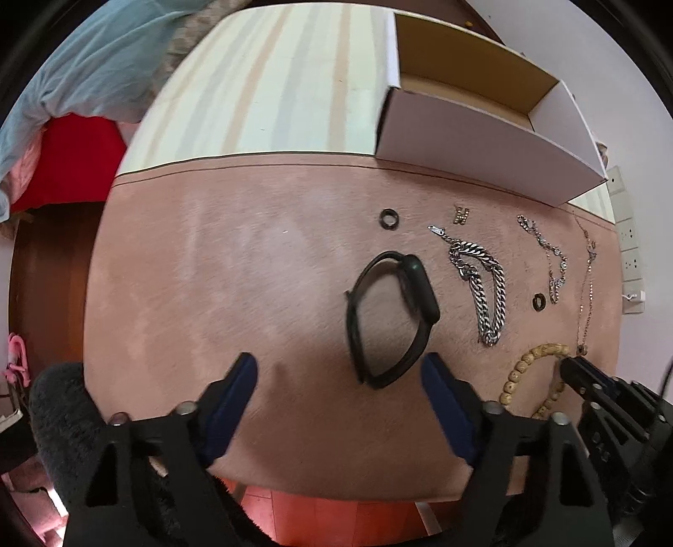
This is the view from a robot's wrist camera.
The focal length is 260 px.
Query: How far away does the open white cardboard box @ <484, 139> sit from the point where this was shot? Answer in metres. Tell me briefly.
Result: Roughly 0.116m from the viewpoint.
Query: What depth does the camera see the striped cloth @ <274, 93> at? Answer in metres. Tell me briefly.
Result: 0.173m or so.
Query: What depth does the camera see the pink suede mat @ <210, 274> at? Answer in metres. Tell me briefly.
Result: I'd estimate 0.155m.
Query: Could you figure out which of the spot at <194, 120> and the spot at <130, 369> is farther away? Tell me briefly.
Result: That's the spot at <194, 120>.
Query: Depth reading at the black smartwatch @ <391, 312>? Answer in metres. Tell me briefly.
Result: It's 0.156m away.
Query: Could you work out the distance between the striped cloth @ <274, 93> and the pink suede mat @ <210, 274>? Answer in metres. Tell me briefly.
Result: Approximately 0.162m.
